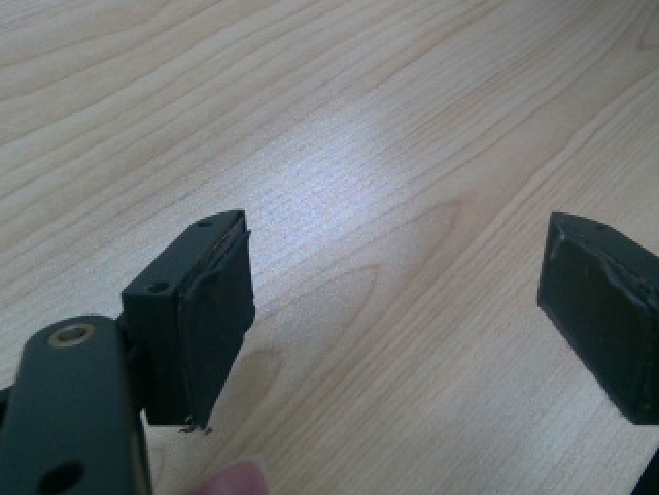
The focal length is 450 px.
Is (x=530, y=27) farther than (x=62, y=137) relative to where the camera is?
Yes

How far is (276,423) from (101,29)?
0.15 m

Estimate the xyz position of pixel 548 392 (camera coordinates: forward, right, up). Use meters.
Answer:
(0.134, 0.069, -0.046)

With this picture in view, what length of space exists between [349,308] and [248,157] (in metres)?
0.06

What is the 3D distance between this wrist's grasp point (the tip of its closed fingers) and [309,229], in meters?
0.04

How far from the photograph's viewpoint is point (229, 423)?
0.397 ft

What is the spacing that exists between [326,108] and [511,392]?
0.378ft

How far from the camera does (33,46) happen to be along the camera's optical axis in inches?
6.20

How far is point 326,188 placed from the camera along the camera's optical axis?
151mm

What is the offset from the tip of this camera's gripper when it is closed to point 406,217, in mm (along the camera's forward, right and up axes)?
(44, 12, 6)

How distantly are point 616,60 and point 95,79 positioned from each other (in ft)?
0.72

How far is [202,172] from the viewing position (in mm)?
148

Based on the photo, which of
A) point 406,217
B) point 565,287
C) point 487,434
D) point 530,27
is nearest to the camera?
point 565,287

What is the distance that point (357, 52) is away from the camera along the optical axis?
176mm

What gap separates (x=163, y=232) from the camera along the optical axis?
139 mm

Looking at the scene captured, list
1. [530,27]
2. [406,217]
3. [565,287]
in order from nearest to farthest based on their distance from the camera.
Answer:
[565,287] → [406,217] → [530,27]

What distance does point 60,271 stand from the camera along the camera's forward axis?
0.430 feet

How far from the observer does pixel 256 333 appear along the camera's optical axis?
0.429 feet

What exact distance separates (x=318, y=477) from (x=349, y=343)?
0.120ft

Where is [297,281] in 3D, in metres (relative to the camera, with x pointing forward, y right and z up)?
(0.138, -0.009, -0.010)

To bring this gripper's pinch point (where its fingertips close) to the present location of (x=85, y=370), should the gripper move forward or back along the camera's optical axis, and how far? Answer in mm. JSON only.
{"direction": "back", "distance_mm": 42}

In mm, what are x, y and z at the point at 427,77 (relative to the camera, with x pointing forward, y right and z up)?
(176, 39, 68)

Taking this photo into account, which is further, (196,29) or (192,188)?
(196,29)

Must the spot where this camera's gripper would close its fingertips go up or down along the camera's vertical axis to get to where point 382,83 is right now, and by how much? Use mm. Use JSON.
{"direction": "up", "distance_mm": 59}

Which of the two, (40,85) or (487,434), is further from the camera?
(40,85)

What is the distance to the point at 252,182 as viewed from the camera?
14.9cm

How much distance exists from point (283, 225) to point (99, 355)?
82 mm
